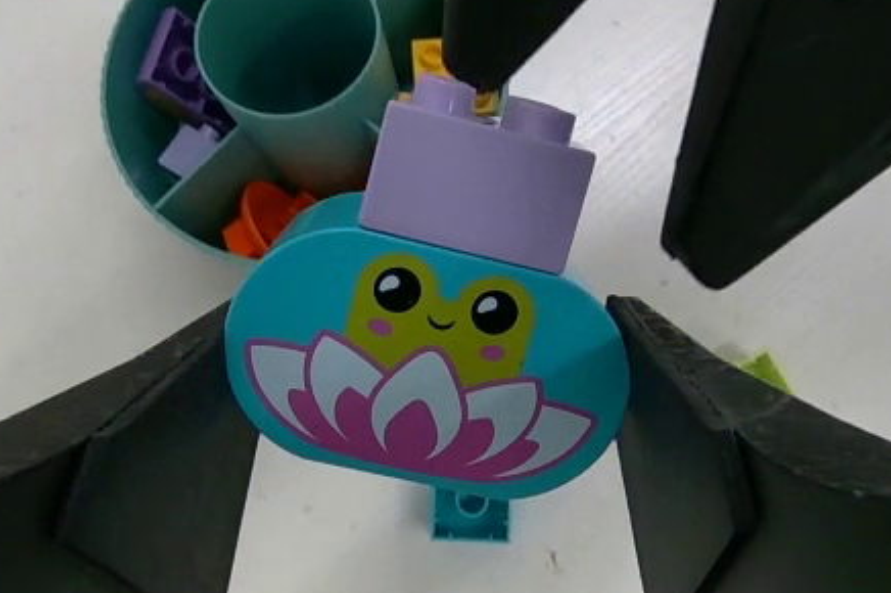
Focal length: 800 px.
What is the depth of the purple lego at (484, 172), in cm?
11.4
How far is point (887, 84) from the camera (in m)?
0.086
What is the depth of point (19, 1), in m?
0.409
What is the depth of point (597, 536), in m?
0.330
